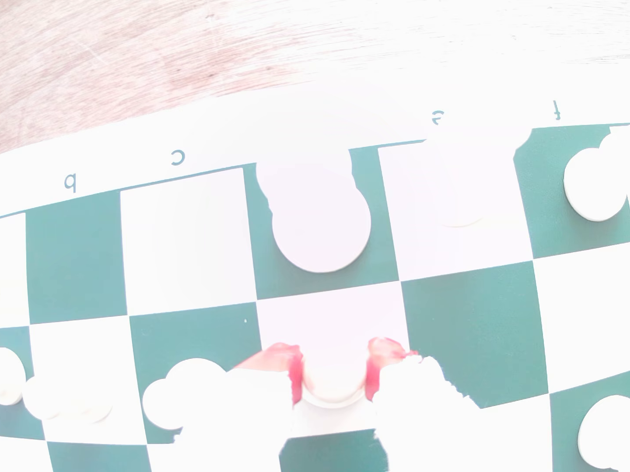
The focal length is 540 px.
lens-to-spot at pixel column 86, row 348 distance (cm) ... 14
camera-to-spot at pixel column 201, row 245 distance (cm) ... 15
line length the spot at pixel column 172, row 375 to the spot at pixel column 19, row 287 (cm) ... 6
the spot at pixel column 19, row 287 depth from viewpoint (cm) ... 15
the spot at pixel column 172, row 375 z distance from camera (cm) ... 14
